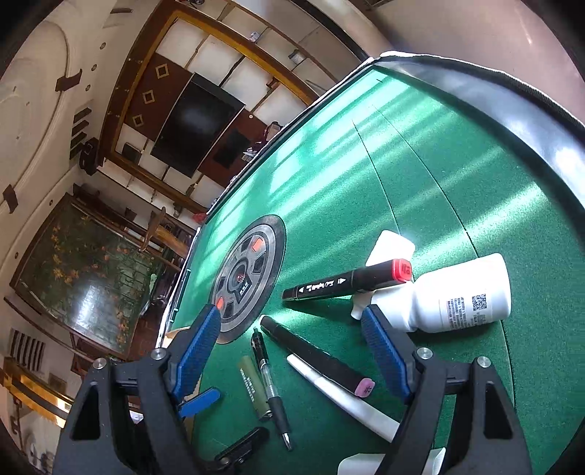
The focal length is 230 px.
Estimate the distance between the camera and the spot at (391, 314). (in feet)
0.4 ft
Estimate the distance between the camera and the spot at (127, 187). (in feet)
8.7 ft
Estimate the distance between the camera and the spot at (193, 213). (in feet)
10.2 ft
